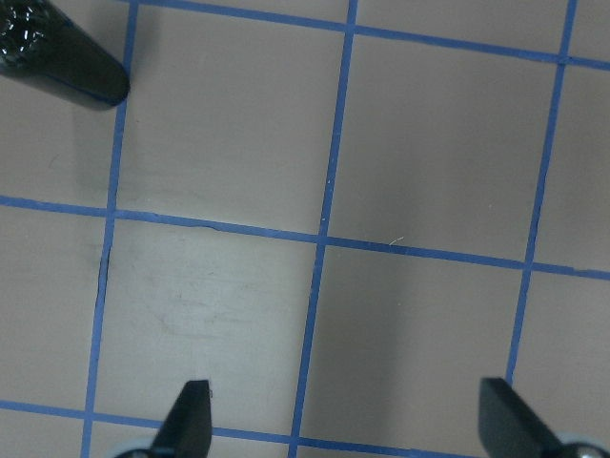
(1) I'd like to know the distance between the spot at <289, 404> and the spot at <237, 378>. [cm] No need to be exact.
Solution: About 7 cm
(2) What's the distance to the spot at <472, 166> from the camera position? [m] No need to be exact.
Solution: About 0.50 m
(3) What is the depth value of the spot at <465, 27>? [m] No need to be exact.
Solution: About 0.49 m
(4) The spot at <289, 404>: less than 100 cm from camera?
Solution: Yes
